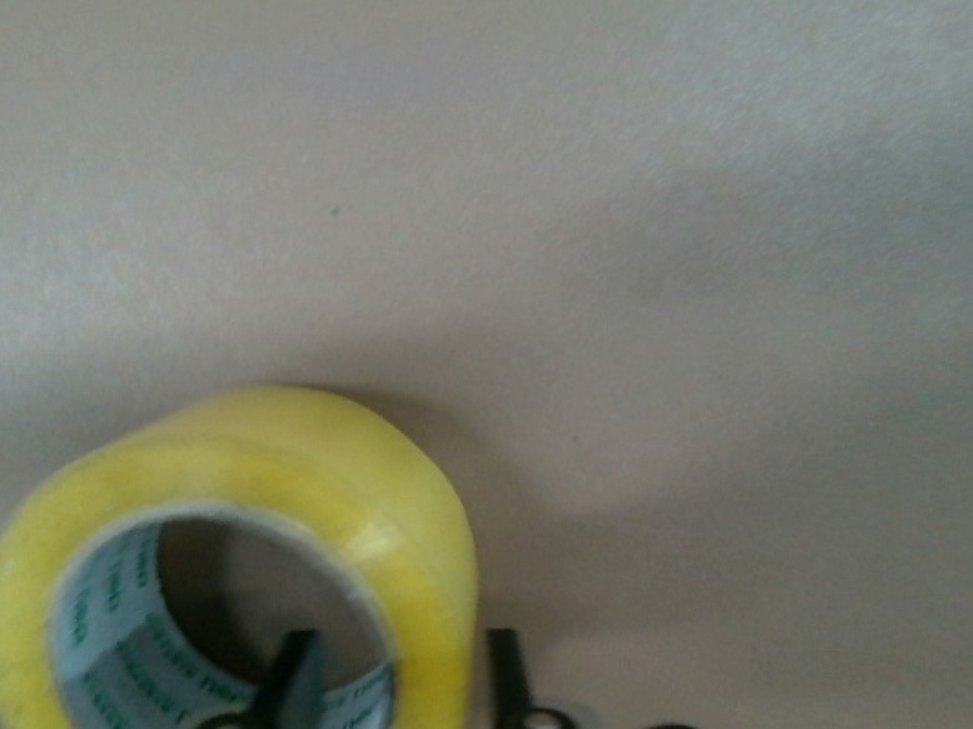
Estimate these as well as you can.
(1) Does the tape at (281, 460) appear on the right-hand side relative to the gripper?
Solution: no
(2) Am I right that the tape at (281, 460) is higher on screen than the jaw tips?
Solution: yes
